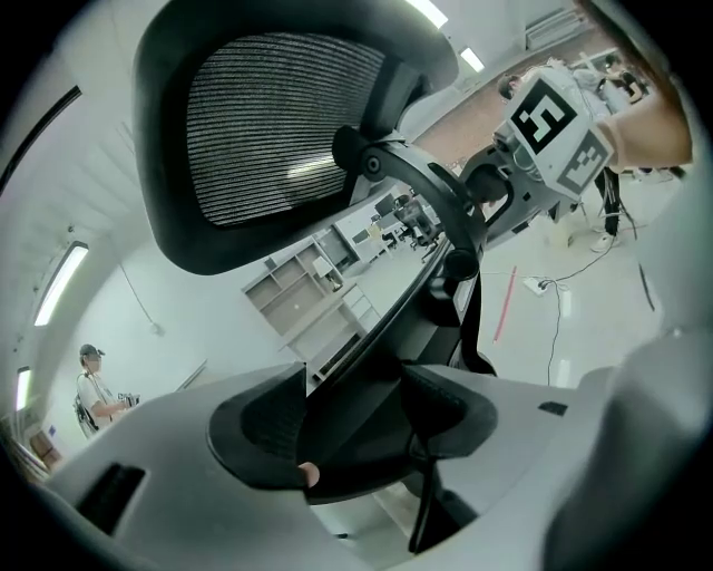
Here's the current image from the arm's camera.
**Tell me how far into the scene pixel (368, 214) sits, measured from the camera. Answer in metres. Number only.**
5.2

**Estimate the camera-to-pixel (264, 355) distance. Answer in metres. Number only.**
1.5

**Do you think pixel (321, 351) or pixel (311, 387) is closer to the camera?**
pixel (311, 387)

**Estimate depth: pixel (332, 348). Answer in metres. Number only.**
1.8

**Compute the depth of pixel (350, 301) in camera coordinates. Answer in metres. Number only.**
1.6

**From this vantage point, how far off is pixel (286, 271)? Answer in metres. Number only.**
1.6

